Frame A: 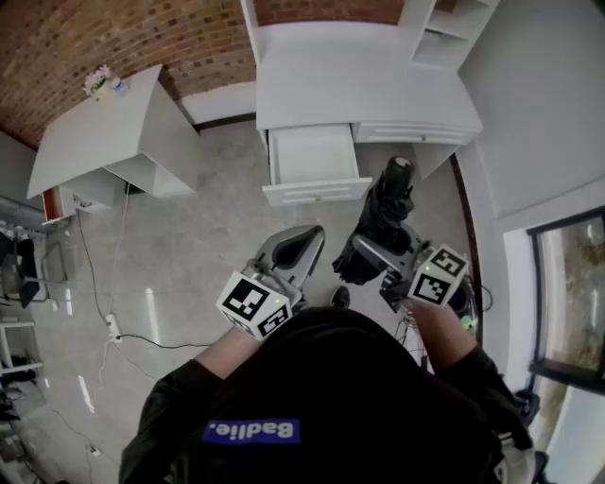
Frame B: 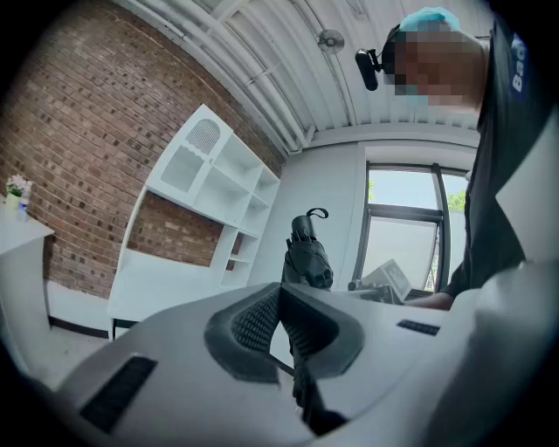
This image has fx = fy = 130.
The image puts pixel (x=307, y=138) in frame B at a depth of 5.4 feet.
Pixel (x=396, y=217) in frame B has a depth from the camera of 4.1 feet.
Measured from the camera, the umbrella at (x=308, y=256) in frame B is 0.6 feet away.
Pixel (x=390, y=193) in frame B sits 4.6 feet from the camera.
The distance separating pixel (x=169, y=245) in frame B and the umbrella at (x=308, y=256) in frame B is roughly 3.8 feet.
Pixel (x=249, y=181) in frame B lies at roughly 3.9 feet from the camera.
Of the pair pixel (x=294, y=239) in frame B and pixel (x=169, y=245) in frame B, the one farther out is pixel (x=169, y=245) in frame B.
